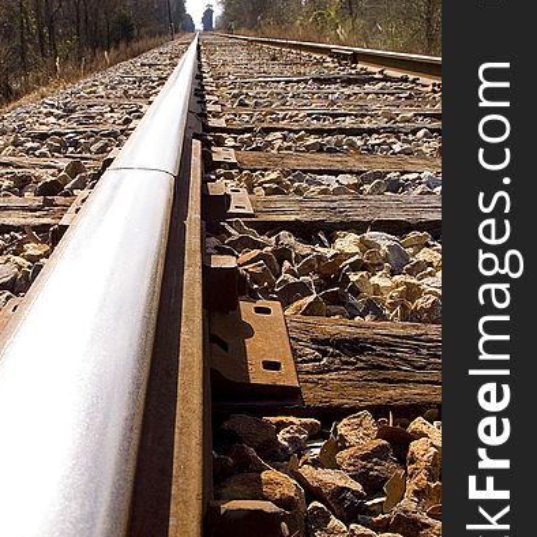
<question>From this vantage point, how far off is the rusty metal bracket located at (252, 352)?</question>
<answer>Around 112.0cm.</answer>
